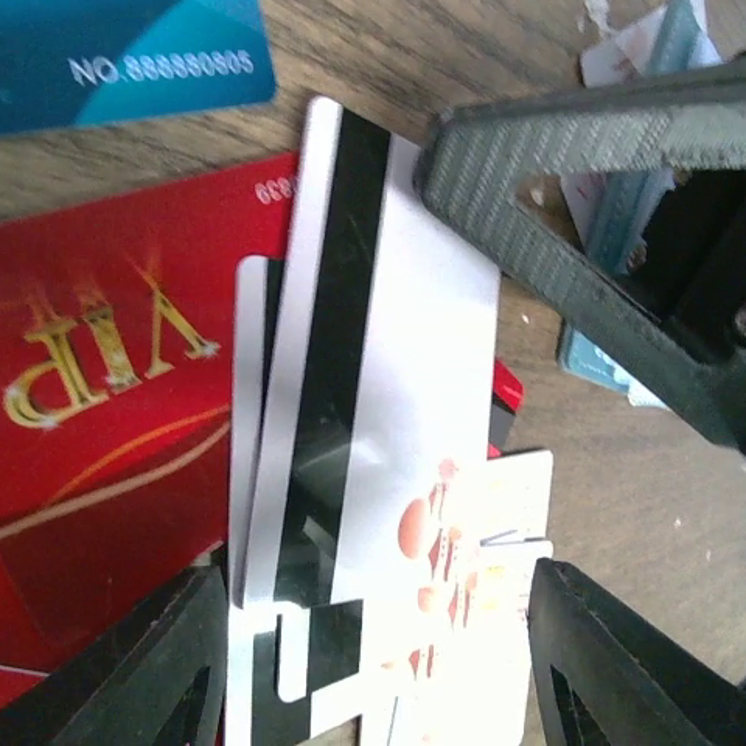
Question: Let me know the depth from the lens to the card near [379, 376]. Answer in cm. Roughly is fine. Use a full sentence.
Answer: The card near [379, 376] has a depth from the camera of 11 cm.

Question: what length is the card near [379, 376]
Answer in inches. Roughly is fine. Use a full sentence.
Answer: The estimated length of the card near [379, 376] is 3 in.

